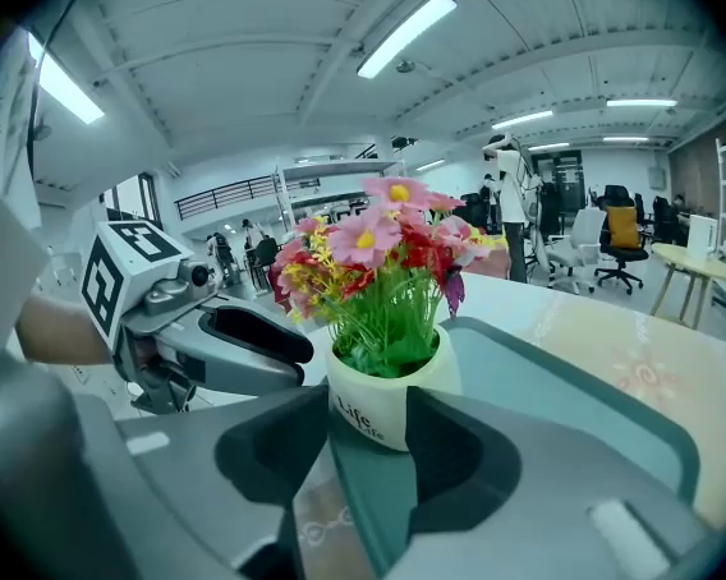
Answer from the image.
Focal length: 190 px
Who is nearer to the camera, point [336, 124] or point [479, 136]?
Closer: point [336, 124]
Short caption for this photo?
Robot gripper in a busy office workspace
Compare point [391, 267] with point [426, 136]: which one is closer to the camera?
That's point [391, 267].
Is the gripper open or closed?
Partly open
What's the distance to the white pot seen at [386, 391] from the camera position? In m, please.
Its depth is about 0.120 meters.
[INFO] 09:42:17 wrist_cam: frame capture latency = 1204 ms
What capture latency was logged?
The logged frame capture latency was 1204 ms.
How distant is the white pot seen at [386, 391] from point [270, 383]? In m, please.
About 0.074 meters, straight-line.
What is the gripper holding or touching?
The gripper's jaws are at a white pot of colourful flowers.
